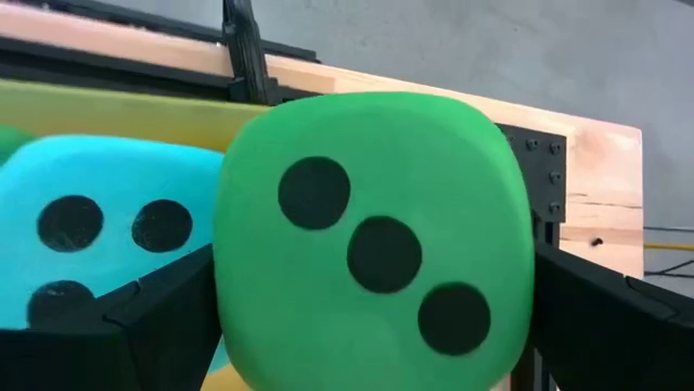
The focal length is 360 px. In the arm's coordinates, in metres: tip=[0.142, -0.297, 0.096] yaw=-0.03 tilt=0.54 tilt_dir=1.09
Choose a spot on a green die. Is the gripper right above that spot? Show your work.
Green die: pixel (374, 270)
Spot straight below the gripper: (379, 255)
Error right in the picture: about -0.012 m
Error up in the picture: about -0.001 m
Picture right, in the arm's axes = (cos(yaw), sin(yaw)) = (cos(-0.03), sin(-0.03)) = (1.000, -0.030)
Picture up, in the arm's axes = (-sin(yaw), cos(yaw)) = (0.030, 1.000)
Move = error right * picture right + error up * picture up = -0.012 * (1.000, -0.030) + (-0.001) * (0.030, 1.000) = (-0.012, -0.001) m
Target = tip + move = (0.142, -0.297) + (-0.012, -0.001) = (0.130, -0.298) m
Length of the move = sqrt((-0.012)^2 + (-0.001)^2) = 0.012 m
Lined up (within 0.02 m)? 0.012 < 0.02, so yes
